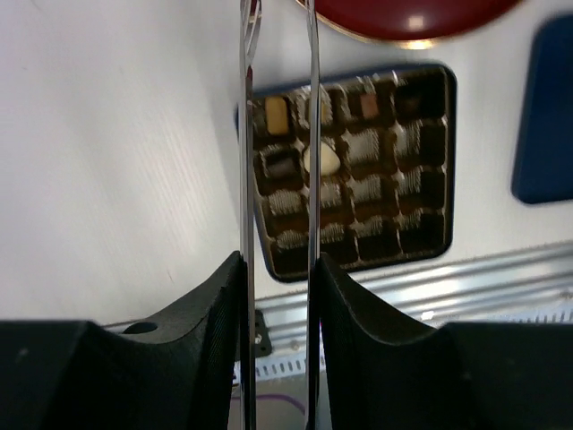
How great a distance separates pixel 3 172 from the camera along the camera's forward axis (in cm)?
35.0

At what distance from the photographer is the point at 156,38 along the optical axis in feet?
1.012

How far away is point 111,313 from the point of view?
427 millimetres

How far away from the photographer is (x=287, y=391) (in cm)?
48.8

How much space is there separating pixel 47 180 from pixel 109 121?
9.4cm

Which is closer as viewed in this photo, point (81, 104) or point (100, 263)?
point (81, 104)

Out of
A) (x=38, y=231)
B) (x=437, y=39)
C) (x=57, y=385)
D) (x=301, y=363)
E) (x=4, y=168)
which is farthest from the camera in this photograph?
(x=301, y=363)

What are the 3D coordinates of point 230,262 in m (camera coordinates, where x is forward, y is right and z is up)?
(0.128, -0.021, -0.016)

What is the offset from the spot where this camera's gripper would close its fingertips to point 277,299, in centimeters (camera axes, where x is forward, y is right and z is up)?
(27.8, -0.9, -8.2)

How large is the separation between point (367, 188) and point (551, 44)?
8.36 inches

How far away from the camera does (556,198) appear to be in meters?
0.386

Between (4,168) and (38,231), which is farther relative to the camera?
(38,231)

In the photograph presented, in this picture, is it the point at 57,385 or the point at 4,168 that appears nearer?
the point at 57,385

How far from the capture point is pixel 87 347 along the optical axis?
33mm

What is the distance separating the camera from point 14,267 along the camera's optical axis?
395mm

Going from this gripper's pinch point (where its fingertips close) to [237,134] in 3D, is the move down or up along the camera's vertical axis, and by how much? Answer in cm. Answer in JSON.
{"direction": "up", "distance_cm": 9.8}

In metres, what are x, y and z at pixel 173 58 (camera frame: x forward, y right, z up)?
(0.316, -0.103, 0.143)

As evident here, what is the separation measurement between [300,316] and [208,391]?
1.252 feet

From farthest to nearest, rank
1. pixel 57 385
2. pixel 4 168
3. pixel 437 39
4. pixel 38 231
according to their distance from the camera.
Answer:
pixel 38 231 → pixel 4 168 → pixel 437 39 → pixel 57 385

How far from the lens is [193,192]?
1.207 ft

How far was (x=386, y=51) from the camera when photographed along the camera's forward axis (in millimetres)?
320

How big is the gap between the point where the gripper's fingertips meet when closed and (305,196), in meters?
0.211

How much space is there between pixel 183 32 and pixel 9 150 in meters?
0.208

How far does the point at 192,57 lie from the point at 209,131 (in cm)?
6.7

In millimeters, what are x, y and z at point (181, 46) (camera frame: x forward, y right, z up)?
(312, -95, 153)

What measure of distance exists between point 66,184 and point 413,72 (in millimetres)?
347

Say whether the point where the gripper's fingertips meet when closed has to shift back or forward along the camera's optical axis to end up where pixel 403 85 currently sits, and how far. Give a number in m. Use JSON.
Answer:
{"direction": "forward", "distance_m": 0.145}
